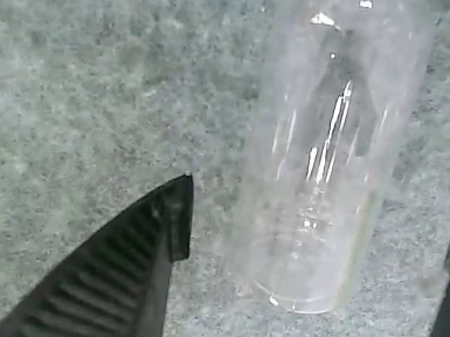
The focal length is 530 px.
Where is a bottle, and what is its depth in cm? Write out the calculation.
Position in the image: (351, 40)
Edges: (261, 88), (406, 121)
Apparent span = sqrt((406 - 261)^2 + (121 - 88)^2) = 149 px
Physical span: about 5.0 cm
Depth = focal length * physical span / apparent span = 530 * 5.0 / 149 = 17.8 cm
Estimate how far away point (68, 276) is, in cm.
9.4
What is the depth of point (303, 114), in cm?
17.4
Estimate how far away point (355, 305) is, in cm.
20.6
